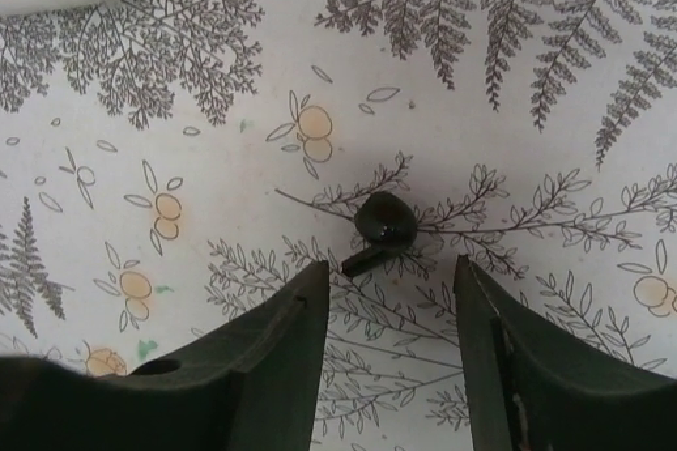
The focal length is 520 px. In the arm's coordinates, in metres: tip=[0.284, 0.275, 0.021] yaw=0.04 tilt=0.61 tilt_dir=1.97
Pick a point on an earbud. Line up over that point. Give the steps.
Earbud: pixel (384, 221)
Spot straight below the gripper: (399, 264)
Offset right in the image ≈ -0.002 m
Offset up in the image ≈ 0.016 m
Image right, in the arm's axes = (cos(yaw), sin(yaw)) = (cos(0.04), sin(0.04)) = (0.999, 0.040)
Image up, in the arm's axes = (-sin(yaw), cos(yaw)) = (-0.040, 0.999)
Move = offset right × image right + offset up × image up = -0.002 × (0.999, 0.040) + 0.016 × (-0.040, 0.999) = (-0.003, 0.016) m
New position = tip + move = (0.284, 0.275) + (-0.003, 0.016) = (0.281, 0.291) m
Distance to move = √((-0.003)² + 0.016²) = 0.016 m
Lined up before moving (within 0.02 m)? 0.016 < 0.02, so yes
